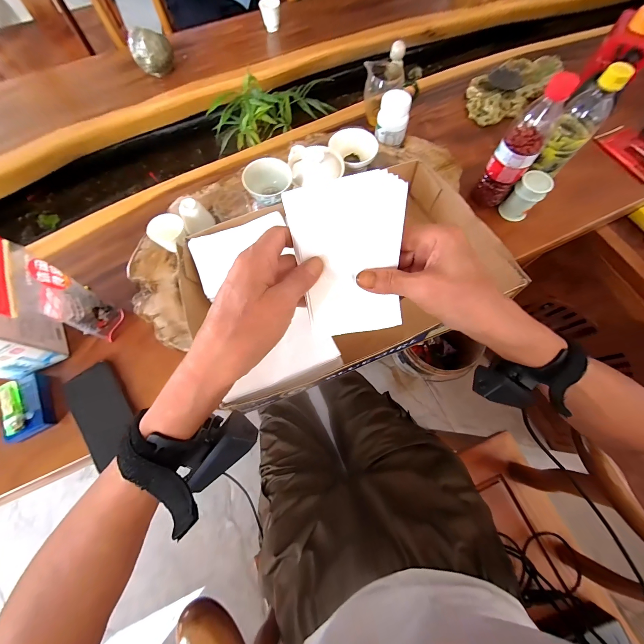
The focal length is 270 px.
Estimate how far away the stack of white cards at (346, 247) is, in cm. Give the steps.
Endpoints: (343, 176), (342, 334)
True size ≈ 14.6 cm
Size in pixels = √((343 − 342)² + (334 − 176)²) = 158 px
Depth = focal length × true size ÷ size in pixels = 270 × 14.6 ÷ 158 = 24.9 cm
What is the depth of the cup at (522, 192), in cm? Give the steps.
Endpoints: (546, 173), (504, 219)
True size ≈ 11.7 cm
Size in pixels = √((546 − 504)² + (219 − 173)²) = 62 px
Depth = focal length × true size ÷ size in pixels = 270 × 11.7 ÷ 62 = 51.0 cm
